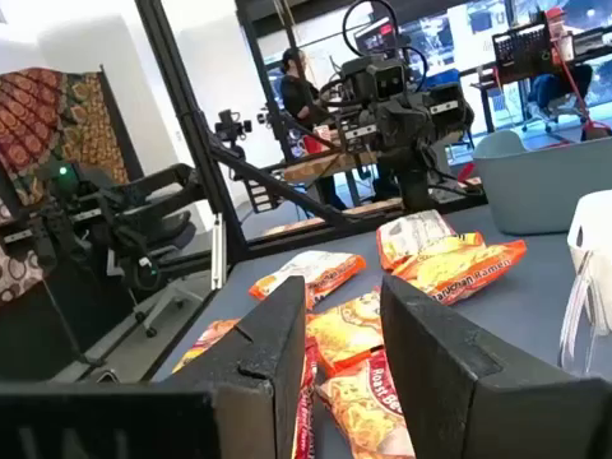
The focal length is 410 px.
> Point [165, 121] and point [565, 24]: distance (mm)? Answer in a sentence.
The distance separating point [165, 121] and point [565, 24] is roughly 3295 mm.
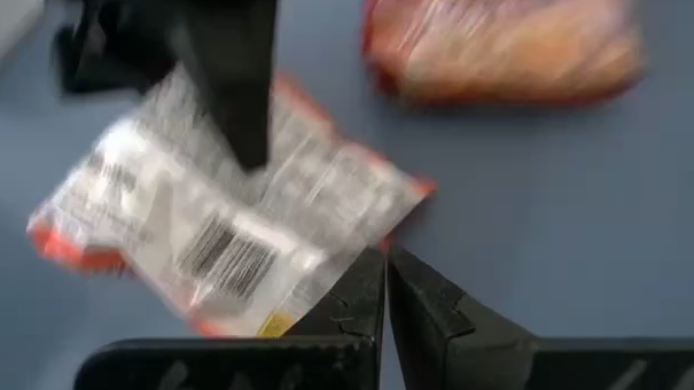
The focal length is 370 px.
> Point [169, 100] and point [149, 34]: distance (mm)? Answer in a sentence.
The distance separating point [169, 100] and point [149, 34] is roughly 52 mm.
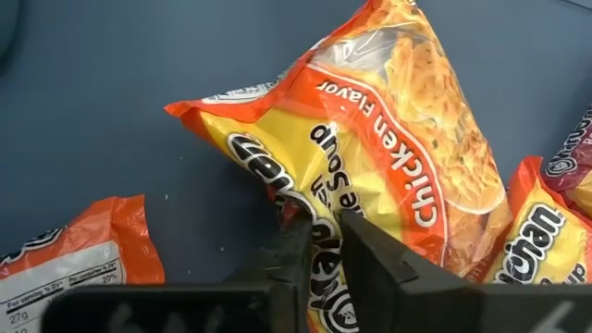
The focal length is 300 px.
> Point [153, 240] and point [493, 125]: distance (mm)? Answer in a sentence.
The distance separating point [153, 240] and point [493, 125] is roughly 201 mm.
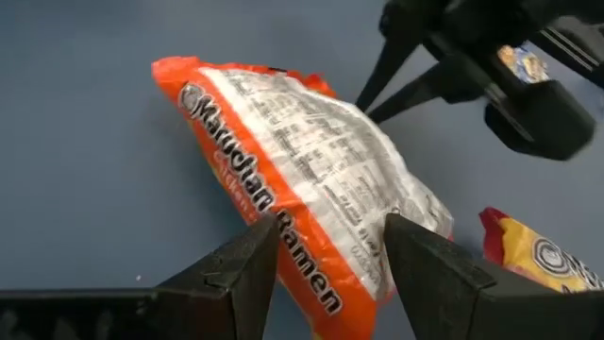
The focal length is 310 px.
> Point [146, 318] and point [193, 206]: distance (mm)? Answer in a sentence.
The distance separating point [146, 318] and point [193, 206] is roughly 104 mm.
